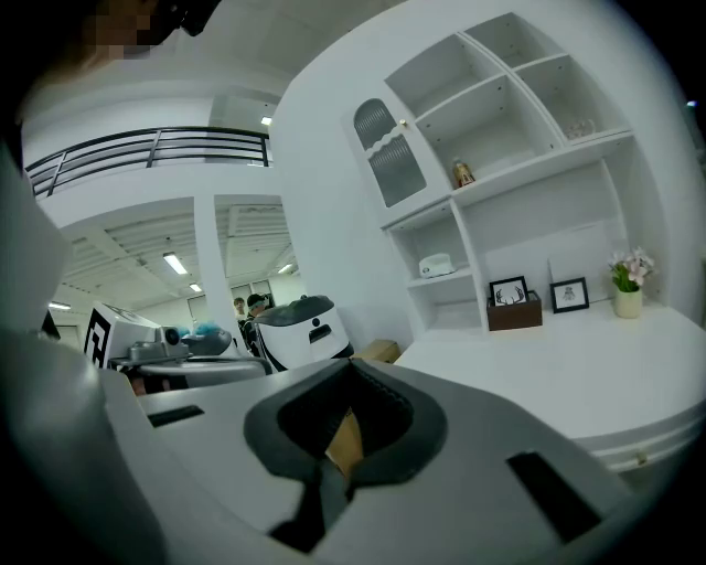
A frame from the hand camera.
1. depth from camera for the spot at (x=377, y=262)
3.4 ft
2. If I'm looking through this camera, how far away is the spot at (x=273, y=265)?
15.6 ft
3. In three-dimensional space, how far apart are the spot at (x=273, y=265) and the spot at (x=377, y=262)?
14.9 ft
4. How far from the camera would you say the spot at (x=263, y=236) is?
10.5 ft
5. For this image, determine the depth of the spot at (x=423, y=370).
1.6 ft
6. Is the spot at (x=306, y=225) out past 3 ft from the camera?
Yes
